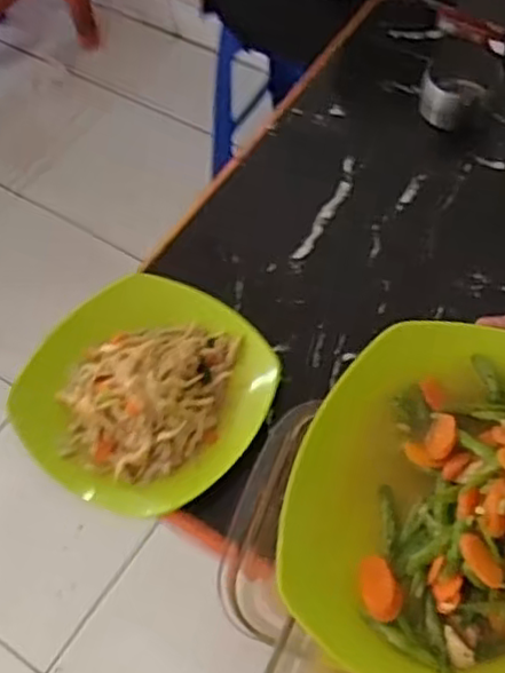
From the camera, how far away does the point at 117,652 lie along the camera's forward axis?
4.363 feet

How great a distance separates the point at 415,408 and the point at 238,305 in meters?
0.324

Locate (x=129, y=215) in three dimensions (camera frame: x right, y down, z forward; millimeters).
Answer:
(-299, -293, 1866)

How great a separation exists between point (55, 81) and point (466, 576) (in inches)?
81.89

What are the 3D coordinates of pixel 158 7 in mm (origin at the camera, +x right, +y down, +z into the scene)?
(-268, -937, 2227)

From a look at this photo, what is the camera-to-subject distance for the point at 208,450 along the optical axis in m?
0.670

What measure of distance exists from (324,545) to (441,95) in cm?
57.8

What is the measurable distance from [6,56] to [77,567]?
152.4cm

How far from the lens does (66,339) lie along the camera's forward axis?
72.2cm

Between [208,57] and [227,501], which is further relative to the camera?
[208,57]

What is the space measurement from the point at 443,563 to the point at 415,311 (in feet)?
1.201

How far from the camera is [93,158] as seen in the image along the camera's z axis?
184.1cm

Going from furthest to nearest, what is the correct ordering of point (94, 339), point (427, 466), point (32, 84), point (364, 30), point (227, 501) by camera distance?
point (32, 84)
point (364, 30)
point (94, 339)
point (227, 501)
point (427, 466)

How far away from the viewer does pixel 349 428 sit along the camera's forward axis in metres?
0.465

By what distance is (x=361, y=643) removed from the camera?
0.411 m

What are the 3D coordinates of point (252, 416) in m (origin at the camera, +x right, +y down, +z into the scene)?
(0.000, 0.072, 0.679)

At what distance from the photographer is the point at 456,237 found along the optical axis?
783 millimetres

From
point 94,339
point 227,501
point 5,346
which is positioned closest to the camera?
point 227,501

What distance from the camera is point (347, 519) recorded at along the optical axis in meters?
0.447

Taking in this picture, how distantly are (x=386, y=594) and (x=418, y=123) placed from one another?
62.3 centimetres

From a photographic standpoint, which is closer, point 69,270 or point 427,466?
point 427,466

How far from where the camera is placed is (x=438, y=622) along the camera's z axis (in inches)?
16.27

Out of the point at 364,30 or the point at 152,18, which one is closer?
the point at 364,30
